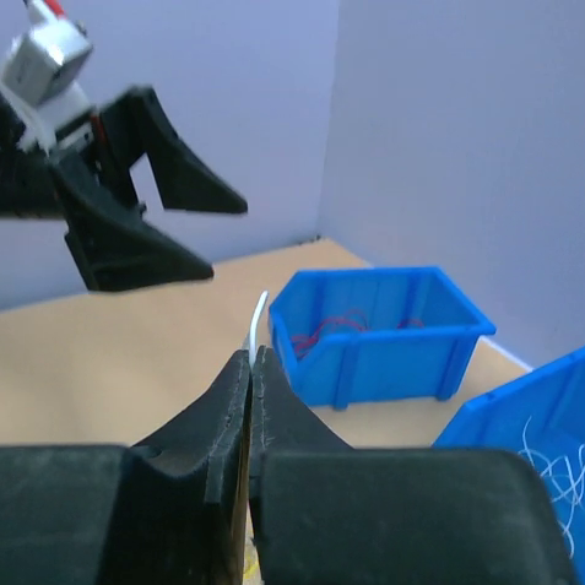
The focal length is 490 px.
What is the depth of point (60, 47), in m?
0.275
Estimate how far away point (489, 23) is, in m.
0.602
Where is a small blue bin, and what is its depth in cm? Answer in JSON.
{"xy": [415, 344], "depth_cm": 53.5}
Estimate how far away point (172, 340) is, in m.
0.673
